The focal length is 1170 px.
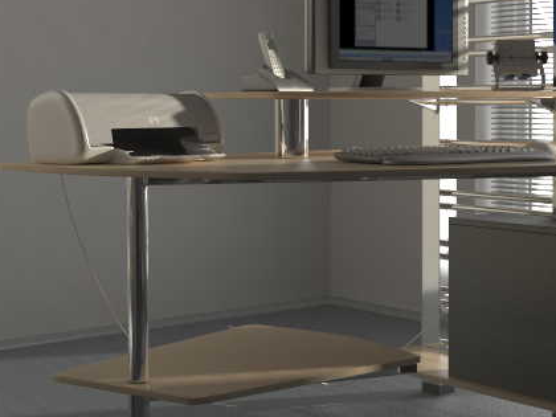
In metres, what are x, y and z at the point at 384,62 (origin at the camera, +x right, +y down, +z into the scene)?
(0.27, -0.37, 2.99)

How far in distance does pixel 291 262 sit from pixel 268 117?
2.06ft

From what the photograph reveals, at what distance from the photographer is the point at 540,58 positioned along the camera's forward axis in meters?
3.10

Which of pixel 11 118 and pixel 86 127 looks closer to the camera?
pixel 86 127

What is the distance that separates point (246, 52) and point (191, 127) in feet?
6.56

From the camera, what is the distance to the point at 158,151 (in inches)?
105

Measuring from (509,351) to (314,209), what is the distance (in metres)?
2.11

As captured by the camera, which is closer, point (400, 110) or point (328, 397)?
point (328, 397)

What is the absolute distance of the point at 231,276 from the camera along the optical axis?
478 centimetres

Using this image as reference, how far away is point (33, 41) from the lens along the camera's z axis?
414 centimetres

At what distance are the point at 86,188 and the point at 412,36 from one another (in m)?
1.70

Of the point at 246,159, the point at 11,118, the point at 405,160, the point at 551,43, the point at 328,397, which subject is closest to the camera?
the point at 405,160

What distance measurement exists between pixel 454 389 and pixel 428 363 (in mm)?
292

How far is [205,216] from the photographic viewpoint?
4682mm

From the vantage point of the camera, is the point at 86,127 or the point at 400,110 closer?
the point at 86,127

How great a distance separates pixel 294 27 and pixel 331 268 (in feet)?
3.46

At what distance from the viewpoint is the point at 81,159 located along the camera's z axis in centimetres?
245

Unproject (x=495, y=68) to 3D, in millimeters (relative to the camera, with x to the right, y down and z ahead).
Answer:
(565, -366, 3077)

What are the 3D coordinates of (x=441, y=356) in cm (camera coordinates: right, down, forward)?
(46, 42, 341)

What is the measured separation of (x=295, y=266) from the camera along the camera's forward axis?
500cm

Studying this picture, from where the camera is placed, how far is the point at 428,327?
11.6 ft

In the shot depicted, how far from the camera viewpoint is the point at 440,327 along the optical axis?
351 cm

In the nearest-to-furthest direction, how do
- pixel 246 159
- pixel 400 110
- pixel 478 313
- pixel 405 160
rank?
pixel 405 160 → pixel 246 159 → pixel 478 313 → pixel 400 110
